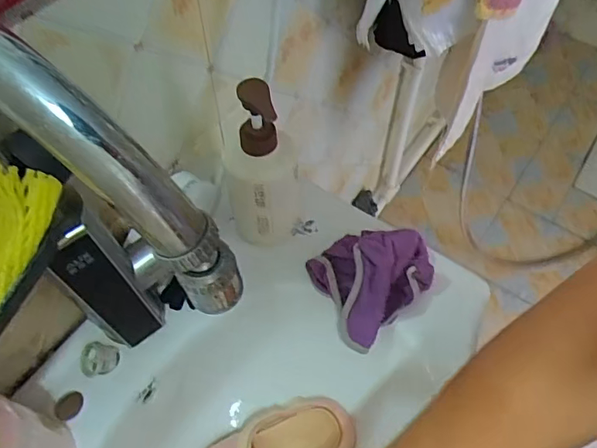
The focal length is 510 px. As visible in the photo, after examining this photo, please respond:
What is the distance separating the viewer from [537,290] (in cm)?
143.3

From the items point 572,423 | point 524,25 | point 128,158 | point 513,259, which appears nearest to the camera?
point 128,158

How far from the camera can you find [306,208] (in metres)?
0.593

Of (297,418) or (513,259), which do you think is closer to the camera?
(297,418)

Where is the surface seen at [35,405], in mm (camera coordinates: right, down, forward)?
(-251, 174, 484)

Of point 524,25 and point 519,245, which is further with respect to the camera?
point 519,245

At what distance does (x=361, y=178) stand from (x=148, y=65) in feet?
2.720

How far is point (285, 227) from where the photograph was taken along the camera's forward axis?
1.923 ft

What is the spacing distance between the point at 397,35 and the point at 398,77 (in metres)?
0.316

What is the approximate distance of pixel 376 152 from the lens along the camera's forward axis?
1203 mm

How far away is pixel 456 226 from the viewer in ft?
4.983

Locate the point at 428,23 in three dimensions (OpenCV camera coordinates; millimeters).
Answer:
(148, -229, 579)

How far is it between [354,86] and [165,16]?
0.507 metres

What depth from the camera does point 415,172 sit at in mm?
1496

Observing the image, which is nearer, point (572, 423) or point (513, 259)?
point (572, 423)

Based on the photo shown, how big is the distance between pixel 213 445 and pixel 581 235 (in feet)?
4.429

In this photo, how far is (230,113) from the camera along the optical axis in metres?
0.571

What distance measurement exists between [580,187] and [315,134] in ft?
4.122

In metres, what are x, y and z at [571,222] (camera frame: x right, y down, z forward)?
(0.835, -0.006, 1.549)

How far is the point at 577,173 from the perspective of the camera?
1722 mm

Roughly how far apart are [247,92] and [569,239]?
1.375 m

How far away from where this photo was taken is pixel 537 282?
1.431 m

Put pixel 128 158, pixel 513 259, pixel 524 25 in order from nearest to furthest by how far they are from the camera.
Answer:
1. pixel 128 158
2. pixel 524 25
3. pixel 513 259
